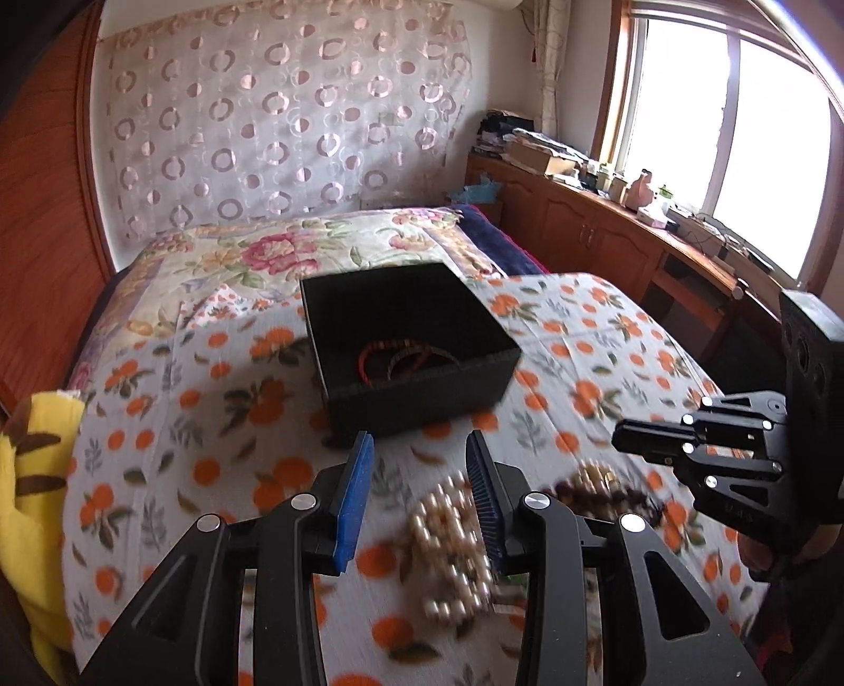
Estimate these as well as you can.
how wide the black open box is? Answer: Maybe 144 mm.
Work out whether the wooden cabinet or the floral quilt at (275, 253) is the more distant one. Answer: The wooden cabinet sits farther back.
need distance the floral quilt to the wooden cabinet at (606, 232) Answer: The distance is about 1366 mm.
